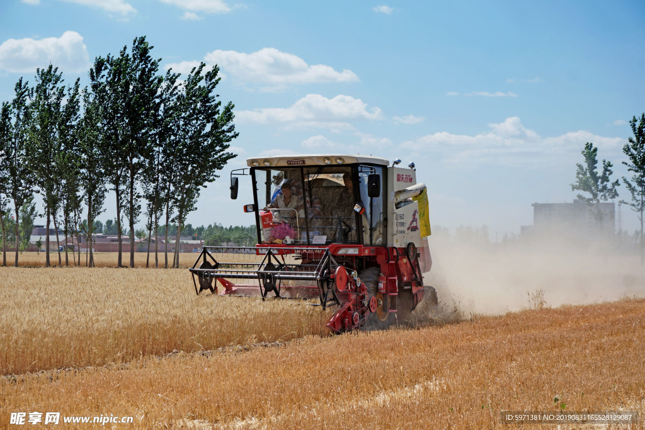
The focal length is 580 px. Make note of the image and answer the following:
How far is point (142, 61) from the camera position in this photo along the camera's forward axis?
3356 centimetres

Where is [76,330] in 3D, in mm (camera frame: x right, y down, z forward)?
(-3272, 1533, 7703)

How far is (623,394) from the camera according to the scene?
17.2 feet

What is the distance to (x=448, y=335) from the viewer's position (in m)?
9.20

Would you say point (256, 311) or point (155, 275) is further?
point (155, 275)

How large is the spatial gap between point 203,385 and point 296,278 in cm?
391

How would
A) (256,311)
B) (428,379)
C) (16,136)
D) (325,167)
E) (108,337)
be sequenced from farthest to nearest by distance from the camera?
(16,136) → (325,167) → (256,311) → (108,337) → (428,379)

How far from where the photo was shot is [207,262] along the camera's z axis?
36.3 ft

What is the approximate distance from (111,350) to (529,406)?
538 centimetres

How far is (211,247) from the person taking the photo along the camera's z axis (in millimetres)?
11078

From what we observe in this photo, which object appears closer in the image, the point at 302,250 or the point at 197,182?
the point at 302,250

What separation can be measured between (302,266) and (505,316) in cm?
443

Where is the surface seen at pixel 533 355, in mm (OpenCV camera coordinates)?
(2593, 1723, 7105)

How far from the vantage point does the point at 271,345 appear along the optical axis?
8.91m

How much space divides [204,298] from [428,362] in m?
4.84

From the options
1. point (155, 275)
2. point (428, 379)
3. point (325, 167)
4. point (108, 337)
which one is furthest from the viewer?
point (155, 275)

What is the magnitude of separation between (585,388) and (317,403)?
250 cm

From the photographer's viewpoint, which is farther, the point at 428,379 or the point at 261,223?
the point at 261,223

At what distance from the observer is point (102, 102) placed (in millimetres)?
33406

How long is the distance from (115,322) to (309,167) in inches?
180

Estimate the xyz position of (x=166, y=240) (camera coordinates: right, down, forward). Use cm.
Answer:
(-976, 162, 3625)

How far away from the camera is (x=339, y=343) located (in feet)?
27.5

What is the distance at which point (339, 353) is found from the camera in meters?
7.48
